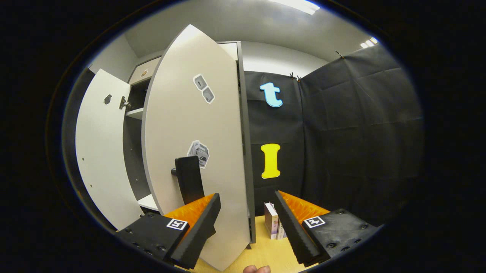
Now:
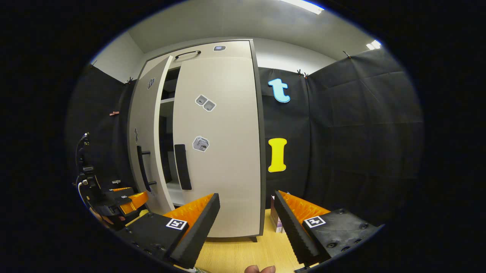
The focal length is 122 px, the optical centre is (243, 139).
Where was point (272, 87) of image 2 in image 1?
[263, 91]
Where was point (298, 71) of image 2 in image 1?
[291, 74]
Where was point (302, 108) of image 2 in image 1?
[296, 112]
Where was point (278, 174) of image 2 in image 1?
[272, 180]
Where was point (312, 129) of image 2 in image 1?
[306, 133]
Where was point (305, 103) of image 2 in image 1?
[298, 107]
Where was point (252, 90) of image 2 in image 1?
[236, 94]
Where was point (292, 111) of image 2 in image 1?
[285, 115]
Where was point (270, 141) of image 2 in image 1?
[263, 147]
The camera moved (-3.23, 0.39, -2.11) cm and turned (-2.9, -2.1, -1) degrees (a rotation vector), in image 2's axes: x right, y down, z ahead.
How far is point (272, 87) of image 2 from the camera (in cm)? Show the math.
Match in image 1: (263, 91)
Lens distortion: too large to triangulate
Depth ≈ 102.7 cm
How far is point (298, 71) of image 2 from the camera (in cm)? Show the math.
Match in image 1: (291, 74)
Lens distortion: too large to triangulate
Depth ≈ 111.6 cm
